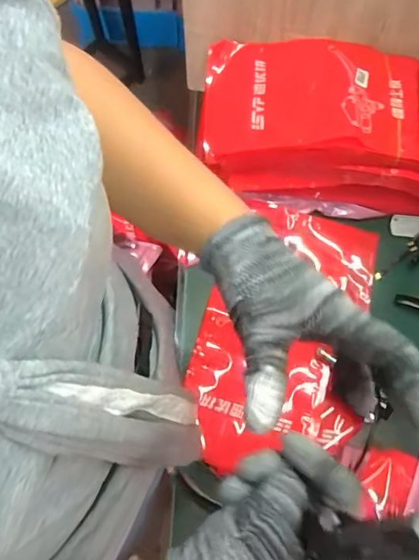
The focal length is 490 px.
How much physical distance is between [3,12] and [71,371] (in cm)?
15.4

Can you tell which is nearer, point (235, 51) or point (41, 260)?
point (41, 260)

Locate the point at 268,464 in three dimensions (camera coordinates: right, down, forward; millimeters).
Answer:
(37, 111, 320)

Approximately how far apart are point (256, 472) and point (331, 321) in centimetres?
10.7

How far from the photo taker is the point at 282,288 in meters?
0.29

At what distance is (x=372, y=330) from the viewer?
11.27 inches

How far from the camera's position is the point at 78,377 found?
224 millimetres

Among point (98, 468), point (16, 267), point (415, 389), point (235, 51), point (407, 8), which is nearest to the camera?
point (16, 267)

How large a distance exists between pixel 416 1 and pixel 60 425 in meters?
0.59

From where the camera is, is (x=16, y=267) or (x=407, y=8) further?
(x=407, y=8)

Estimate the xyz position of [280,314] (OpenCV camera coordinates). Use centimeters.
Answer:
(4.2, 1.8, 29.2)

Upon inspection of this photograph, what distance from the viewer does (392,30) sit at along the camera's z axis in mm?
584

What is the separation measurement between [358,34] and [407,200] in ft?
0.73

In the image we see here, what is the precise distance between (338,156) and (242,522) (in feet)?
1.37

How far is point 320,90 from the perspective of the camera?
57.7cm

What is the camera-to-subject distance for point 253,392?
10.82 inches

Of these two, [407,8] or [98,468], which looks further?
[407,8]

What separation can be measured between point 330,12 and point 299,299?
1.461 feet

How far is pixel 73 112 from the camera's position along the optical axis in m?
0.22

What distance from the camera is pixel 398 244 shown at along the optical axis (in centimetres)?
64.8

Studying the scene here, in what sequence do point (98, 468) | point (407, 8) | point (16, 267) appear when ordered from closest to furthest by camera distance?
point (16, 267) → point (98, 468) → point (407, 8)

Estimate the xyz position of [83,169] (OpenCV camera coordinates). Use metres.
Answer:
(-0.054, -0.049, 0.209)

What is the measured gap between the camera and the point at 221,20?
0.58 metres
